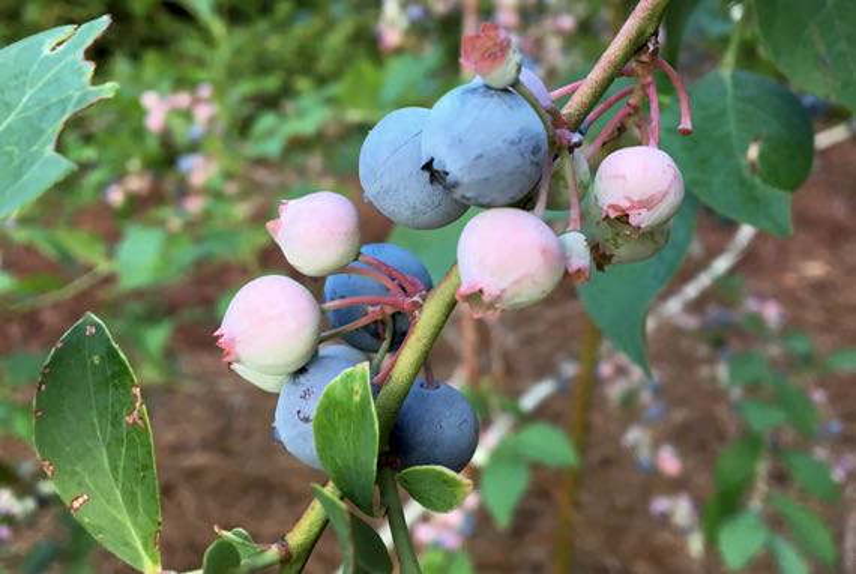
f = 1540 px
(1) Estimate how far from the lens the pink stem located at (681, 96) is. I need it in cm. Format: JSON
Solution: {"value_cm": 19.7}
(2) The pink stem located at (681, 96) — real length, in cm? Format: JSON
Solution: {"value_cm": 1.0}
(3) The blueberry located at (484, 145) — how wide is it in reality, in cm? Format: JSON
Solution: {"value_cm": 1.4}
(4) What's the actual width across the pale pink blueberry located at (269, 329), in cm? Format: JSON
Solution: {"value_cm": 1.3}
